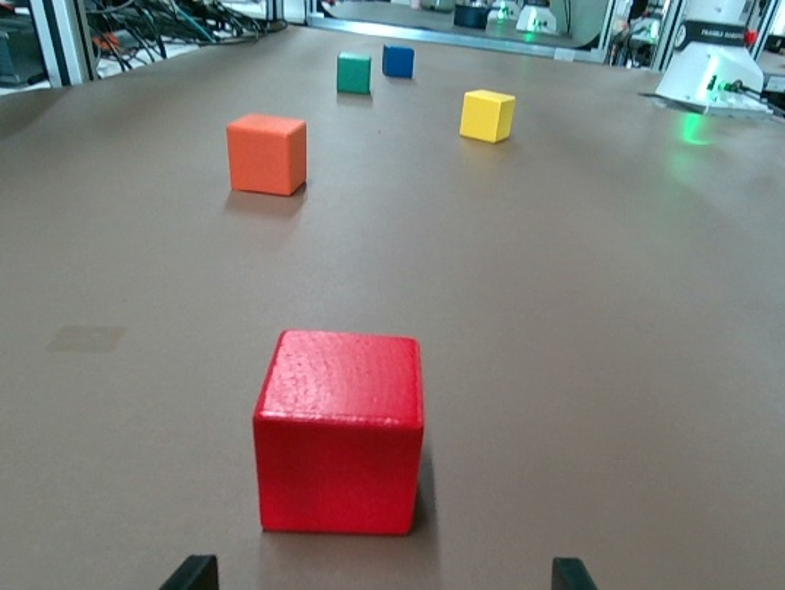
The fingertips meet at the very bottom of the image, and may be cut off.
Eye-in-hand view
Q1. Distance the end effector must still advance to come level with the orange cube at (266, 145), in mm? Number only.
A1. 285

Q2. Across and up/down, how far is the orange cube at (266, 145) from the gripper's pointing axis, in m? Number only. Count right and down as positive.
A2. (-0.109, -0.200)

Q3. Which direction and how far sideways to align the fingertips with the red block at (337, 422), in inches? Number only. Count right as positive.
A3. -0.6

